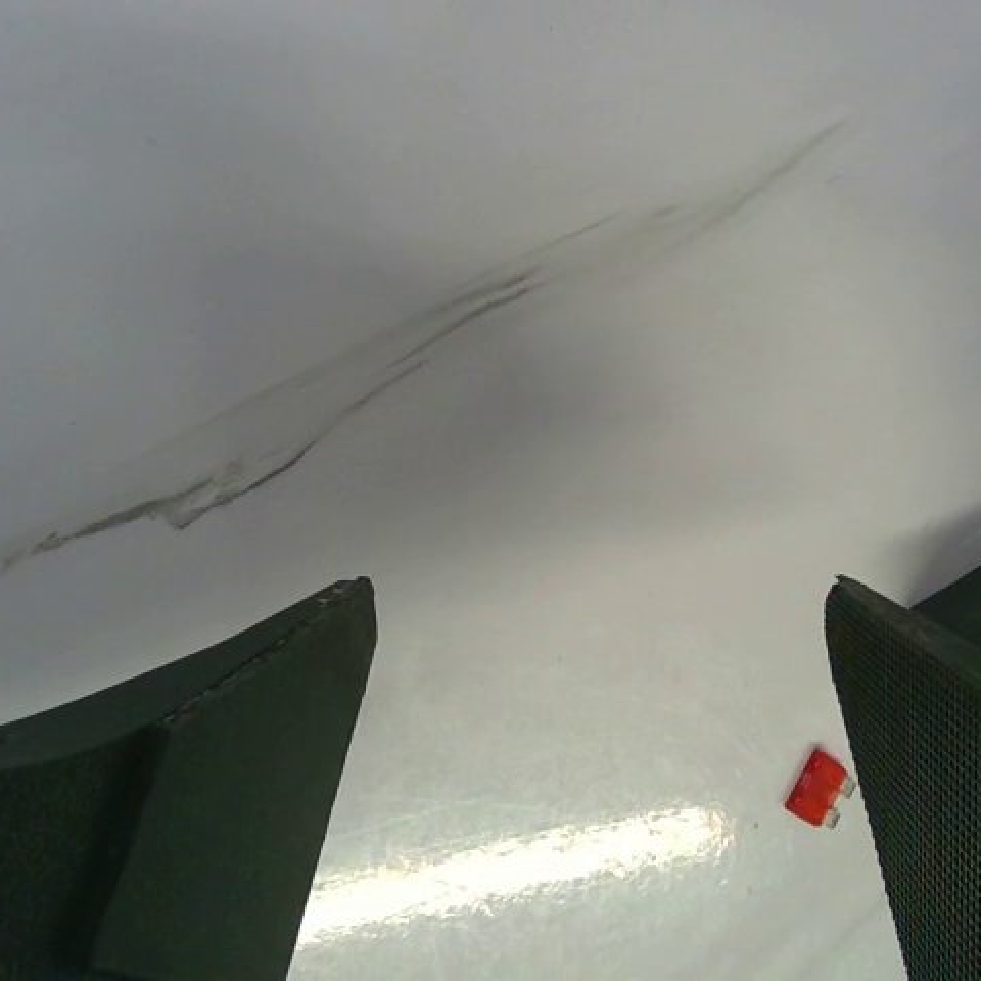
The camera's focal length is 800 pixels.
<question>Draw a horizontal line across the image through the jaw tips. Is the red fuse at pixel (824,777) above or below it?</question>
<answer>In the image, the red fuse at pixel (824,777) is below the jaw tips.</answer>
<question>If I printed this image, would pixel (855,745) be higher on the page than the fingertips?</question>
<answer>No.</answer>
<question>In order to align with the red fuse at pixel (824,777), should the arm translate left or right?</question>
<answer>The red fuse at pixel (824,777)? right.</answer>
